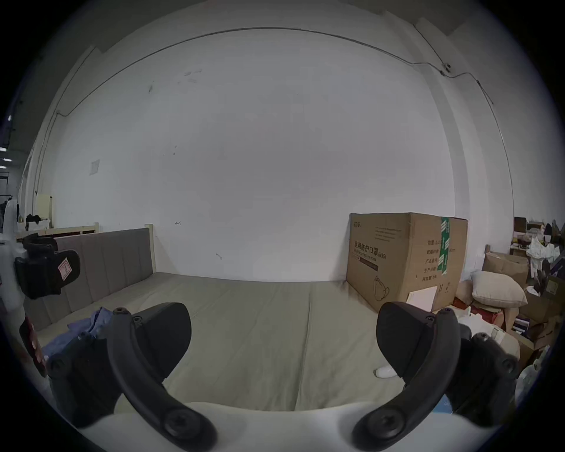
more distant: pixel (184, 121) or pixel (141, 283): Pixel (184, 121)
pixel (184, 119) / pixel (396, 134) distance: 179.8 cm
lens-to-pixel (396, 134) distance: 107.0 cm
